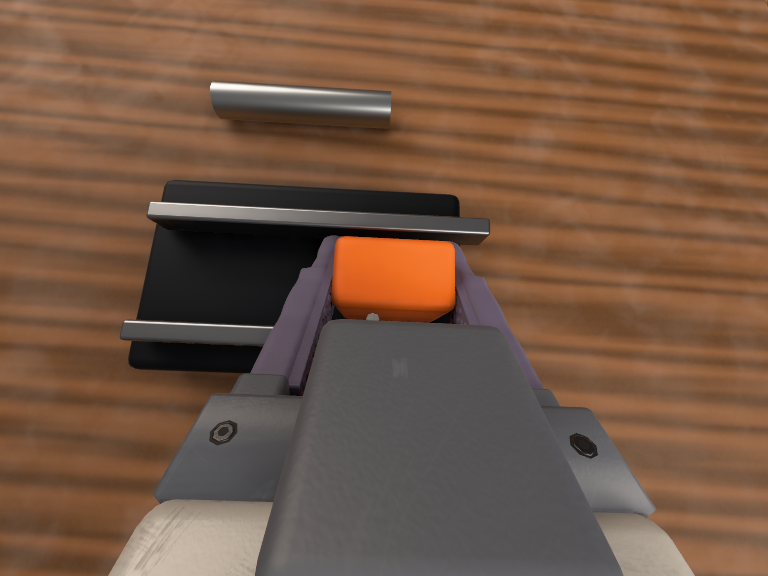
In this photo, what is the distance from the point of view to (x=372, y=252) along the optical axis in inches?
4.76

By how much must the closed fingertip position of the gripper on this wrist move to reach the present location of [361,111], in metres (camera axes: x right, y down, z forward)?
(-0.020, -0.110, 0.054)

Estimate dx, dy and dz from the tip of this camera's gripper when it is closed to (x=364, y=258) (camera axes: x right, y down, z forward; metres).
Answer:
(-0.012, 0.008, -0.047)

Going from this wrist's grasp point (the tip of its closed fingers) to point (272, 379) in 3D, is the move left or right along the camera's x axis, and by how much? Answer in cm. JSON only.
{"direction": "left", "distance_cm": 3.2}

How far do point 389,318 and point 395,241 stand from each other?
0.044 m

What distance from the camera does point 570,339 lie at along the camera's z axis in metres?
0.212

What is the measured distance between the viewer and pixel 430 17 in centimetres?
26.8

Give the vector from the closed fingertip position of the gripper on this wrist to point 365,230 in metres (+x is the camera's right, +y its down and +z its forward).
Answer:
(-0.014, -0.011, -0.008)

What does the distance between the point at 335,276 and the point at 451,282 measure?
46 mm

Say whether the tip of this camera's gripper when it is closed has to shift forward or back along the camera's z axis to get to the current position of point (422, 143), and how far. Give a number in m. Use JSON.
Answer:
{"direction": "forward", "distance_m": 0.073}

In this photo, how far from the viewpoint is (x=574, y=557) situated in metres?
0.025

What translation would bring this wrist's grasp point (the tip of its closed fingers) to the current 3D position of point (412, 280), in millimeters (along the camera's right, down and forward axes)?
(7, 17, -48)

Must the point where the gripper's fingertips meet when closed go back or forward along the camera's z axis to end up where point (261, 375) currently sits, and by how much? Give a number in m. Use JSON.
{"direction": "back", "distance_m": 0.091}

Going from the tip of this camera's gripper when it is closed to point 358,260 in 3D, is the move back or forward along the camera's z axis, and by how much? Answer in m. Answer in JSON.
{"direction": "back", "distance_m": 0.047}

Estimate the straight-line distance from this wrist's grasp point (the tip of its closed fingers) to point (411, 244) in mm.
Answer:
46

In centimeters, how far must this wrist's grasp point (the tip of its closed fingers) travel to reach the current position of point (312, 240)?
4.6

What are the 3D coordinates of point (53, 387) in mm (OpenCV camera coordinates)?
(-213, 64, 195)

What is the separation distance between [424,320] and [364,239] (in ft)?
0.179

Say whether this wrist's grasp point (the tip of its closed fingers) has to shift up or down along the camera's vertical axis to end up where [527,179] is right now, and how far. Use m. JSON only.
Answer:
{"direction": "up", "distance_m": 0.066}

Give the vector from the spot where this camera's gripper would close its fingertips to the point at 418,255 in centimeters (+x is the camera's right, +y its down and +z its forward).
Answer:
(1.0, 0.7, -4.6)
